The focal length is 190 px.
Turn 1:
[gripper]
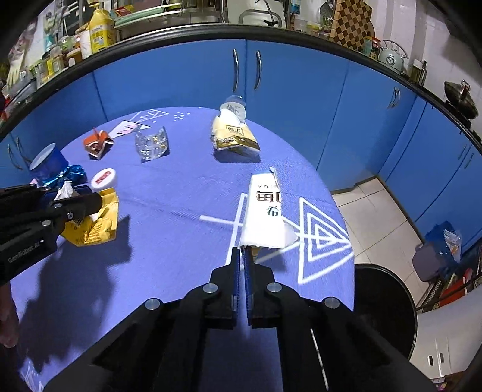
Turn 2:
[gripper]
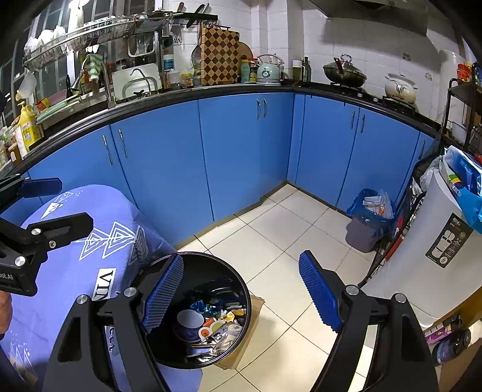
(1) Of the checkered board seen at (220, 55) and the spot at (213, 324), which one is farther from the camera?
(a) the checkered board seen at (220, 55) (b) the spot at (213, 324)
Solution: (a) the checkered board seen at (220, 55)
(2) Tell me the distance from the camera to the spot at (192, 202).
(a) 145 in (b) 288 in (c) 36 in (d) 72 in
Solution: (c) 36 in
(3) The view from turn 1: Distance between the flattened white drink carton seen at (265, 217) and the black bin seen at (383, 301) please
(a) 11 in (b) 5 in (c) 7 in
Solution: (a) 11 in
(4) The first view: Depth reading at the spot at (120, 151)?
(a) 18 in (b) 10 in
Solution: (b) 10 in
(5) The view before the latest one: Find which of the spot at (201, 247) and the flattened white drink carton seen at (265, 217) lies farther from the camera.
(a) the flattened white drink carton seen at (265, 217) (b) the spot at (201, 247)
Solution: (b) the spot at (201, 247)
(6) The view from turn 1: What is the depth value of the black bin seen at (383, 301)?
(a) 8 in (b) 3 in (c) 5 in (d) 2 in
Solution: (a) 8 in
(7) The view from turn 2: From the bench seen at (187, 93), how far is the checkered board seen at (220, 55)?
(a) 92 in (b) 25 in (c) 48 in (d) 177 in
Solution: (b) 25 in
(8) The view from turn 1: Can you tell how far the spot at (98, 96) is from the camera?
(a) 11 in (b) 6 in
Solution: (a) 11 in
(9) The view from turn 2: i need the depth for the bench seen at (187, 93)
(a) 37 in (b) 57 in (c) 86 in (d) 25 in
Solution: (d) 25 in
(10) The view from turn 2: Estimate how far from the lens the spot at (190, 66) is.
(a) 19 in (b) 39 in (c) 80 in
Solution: (b) 39 in
